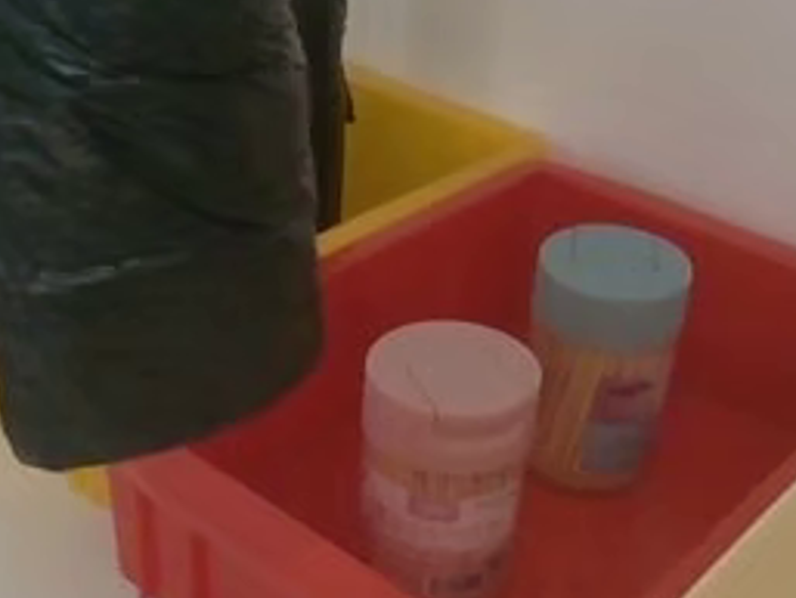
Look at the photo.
<question>How much is the width of the grey-blue lid?
(a) 9.5 cm
(b) 4.7 cm</question>
<answer>(b)</answer>
<question>What distance is the pink-lidded jar at [447, 385] from the camera at?
(a) 11.5 cm
(b) 23.2 cm
(c) 16.3 cm
(d) 33.1 cm</question>
<answer>(d)</answer>
